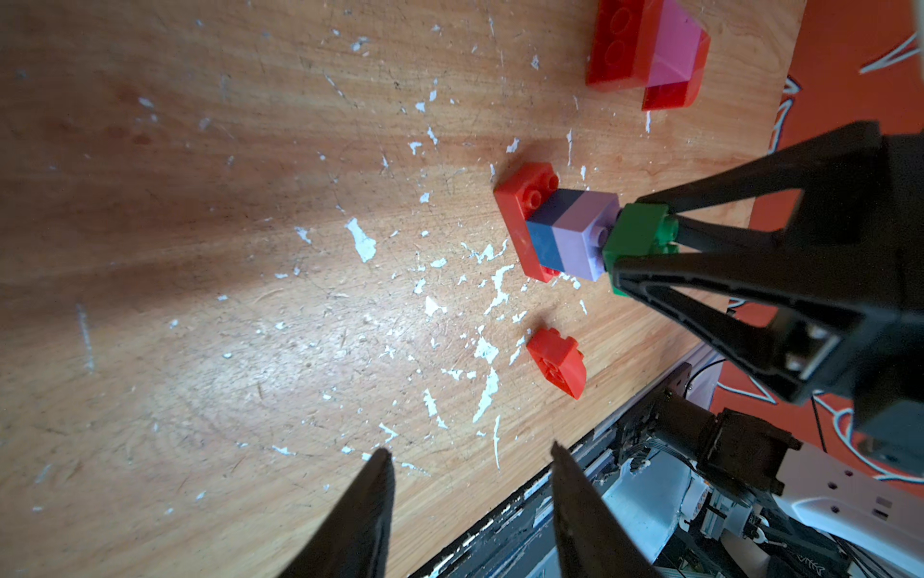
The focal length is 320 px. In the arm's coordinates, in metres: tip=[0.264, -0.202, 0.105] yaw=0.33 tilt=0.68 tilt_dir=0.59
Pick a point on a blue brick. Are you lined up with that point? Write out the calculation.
Blue brick: pixel (545, 234)
Spot straight below the gripper: (358, 344)
Offset right in the image ≈ 0.096 m
Offset up in the image ≈ 0.046 m
Image right, in the arm's axes = (cos(yaw), sin(yaw)) = (cos(0.33), sin(0.33)) = (0.946, 0.324)
Image up, in the arm's axes = (-sin(yaw), cos(yaw)) = (-0.324, 0.946)
Move = offset right · image right + offset up · image up = 0.096 · (0.946, 0.324) + 0.046 · (-0.324, 0.946) = (0.076, 0.075) m
Goal = tip + move = (0.264, -0.202) + (0.076, 0.075) = (0.340, -0.127) m
Length of the move = √(0.076² + 0.075²) = 0.107 m
Lined up (within 0.02 m)? 0.107 ≥ 0.02, so no
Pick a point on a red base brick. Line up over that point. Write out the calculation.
Red base brick: pixel (520, 215)
Spot straight below the gripper: (358, 344)
Offset right in the image ≈ 0.092 m
Offset up in the image ≈ 0.054 m
Image right, in the arm's axes = (cos(yaw), sin(yaw)) = (cos(0.33), sin(0.33)) = (0.946, 0.324)
Image up, in the arm's axes = (-sin(yaw), cos(yaw)) = (-0.324, 0.946)
Move = offset right · image right + offset up · image up = 0.092 · (0.946, 0.324) + 0.054 · (-0.324, 0.946) = (0.070, 0.081) m
Goal = tip + move = (0.264, -0.202) + (0.070, 0.081) = (0.334, -0.121) m
Length of the move = √(0.070² + 0.081²) = 0.107 m
Lined up to begin with (within 0.02 m)? 0.107 ≥ 0.02, so no
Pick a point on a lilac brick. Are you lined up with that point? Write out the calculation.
Lilac brick: pixel (584, 234)
Spot straight below the gripper: (358, 344)
Offset right in the image ≈ 0.096 m
Offset up in the image ≈ 0.049 m
Image right, in the arm's axes = (cos(yaw), sin(yaw)) = (cos(0.33), sin(0.33)) = (0.946, 0.324)
Image up, in the arm's axes = (-sin(yaw), cos(yaw)) = (-0.324, 0.946)
Move = offset right · image right + offset up · image up = 0.096 · (0.946, 0.324) + 0.049 · (-0.324, 0.946) = (0.075, 0.077) m
Goal = tip + move = (0.264, -0.202) + (0.075, 0.077) = (0.339, -0.125) m
Length of the move = √(0.075² + 0.077²) = 0.107 m
Lined up (within 0.02 m)? 0.107 ≥ 0.02, so no
